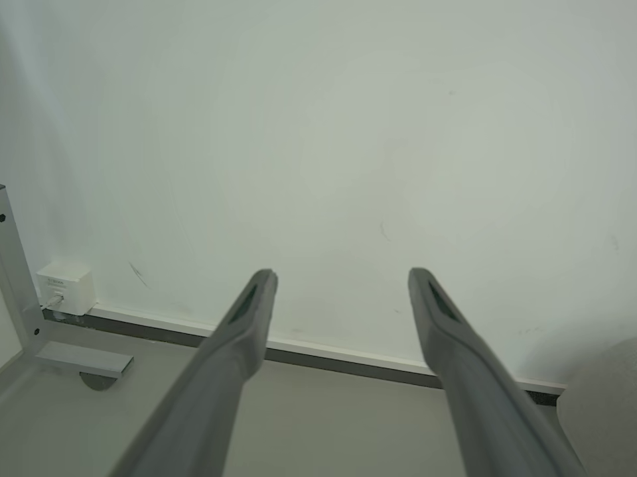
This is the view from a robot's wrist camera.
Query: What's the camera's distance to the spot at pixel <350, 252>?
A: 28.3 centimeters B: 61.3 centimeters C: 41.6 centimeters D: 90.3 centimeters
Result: B
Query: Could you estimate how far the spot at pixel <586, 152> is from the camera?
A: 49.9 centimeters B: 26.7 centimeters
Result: A
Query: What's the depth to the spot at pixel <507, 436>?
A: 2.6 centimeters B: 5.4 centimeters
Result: B
